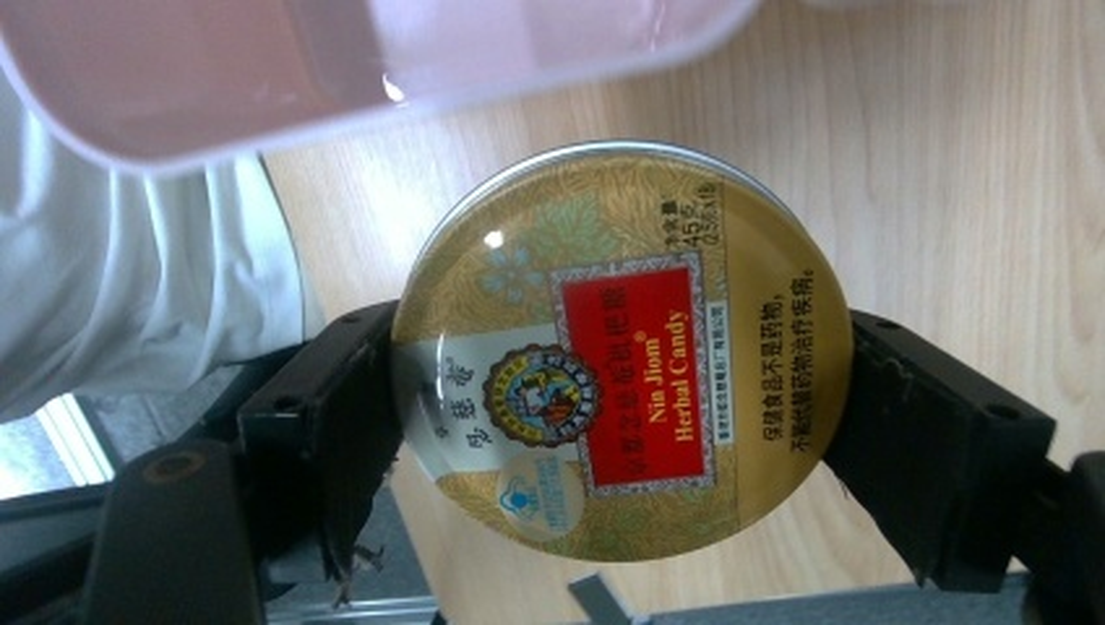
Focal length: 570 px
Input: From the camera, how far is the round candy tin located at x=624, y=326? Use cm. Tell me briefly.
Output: In camera coordinates, the round candy tin located at x=624, y=326 has a depth of 7.9 cm.
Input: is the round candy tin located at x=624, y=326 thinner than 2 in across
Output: nope
